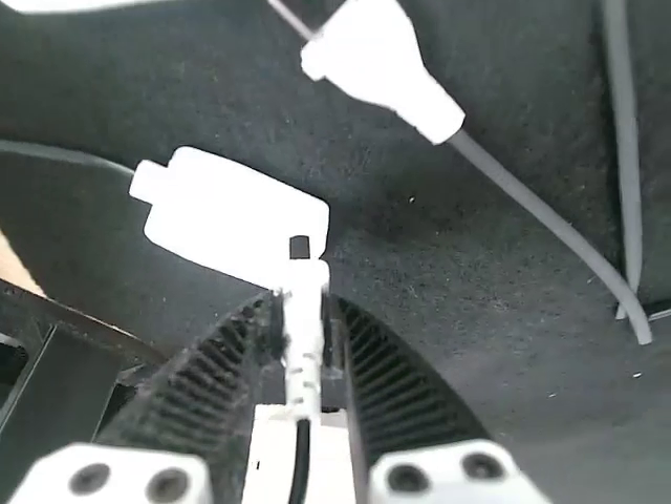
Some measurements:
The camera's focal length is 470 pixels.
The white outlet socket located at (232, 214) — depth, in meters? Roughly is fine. 0.15
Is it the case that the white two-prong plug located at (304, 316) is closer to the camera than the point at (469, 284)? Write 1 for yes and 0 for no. 1
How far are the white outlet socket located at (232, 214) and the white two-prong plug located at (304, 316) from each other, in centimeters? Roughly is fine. 5
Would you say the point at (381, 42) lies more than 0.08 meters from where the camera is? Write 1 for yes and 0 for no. 1
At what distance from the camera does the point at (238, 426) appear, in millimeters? 88
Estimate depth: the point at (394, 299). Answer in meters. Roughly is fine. 0.18
